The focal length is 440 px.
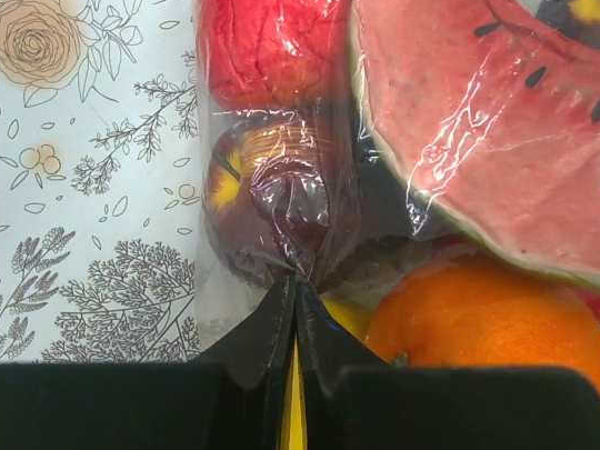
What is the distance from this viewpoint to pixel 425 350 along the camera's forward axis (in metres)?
0.125

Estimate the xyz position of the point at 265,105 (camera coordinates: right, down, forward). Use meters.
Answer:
(-0.012, -0.041, 0.151)

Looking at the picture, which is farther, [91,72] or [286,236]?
[91,72]

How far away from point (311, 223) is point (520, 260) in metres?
0.061

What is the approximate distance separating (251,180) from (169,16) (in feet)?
0.342

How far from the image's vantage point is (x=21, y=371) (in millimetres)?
32

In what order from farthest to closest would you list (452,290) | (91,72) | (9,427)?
(91,72)
(452,290)
(9,427)

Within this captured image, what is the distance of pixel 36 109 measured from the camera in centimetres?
19.7

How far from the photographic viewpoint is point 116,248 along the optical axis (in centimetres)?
21.0

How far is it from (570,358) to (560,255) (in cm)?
3.3

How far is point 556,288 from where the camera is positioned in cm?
12.5

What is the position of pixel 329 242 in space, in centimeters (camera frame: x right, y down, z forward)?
(0.9, 0.6, 14.0)

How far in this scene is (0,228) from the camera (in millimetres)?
201

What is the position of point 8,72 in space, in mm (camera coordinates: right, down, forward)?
(-130, -68, 194)

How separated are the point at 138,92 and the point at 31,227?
0.265 feet

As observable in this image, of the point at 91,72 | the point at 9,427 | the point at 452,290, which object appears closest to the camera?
the point at 9,427

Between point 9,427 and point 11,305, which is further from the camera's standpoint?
point 11,305

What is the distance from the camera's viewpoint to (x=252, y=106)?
15.3 cm

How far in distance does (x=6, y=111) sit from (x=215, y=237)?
119 mm

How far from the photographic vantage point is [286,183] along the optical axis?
5.66 inches

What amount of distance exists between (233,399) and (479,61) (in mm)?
115

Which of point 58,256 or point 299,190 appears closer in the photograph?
point 299,190

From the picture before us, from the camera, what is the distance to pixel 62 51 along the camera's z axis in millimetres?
196
